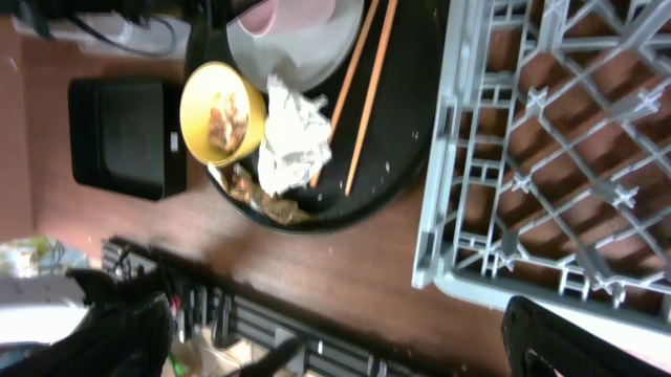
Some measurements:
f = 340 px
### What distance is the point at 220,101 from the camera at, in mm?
455 mm or so.

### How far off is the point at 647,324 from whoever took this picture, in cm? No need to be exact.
About 24 cm.

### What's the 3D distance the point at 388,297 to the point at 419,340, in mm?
Around 54 mm, point to point.

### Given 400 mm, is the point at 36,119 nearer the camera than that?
No.

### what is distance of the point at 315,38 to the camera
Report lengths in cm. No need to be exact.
Roughly 38 cm.

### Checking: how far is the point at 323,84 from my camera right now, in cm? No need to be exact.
Depth: 39 cm.

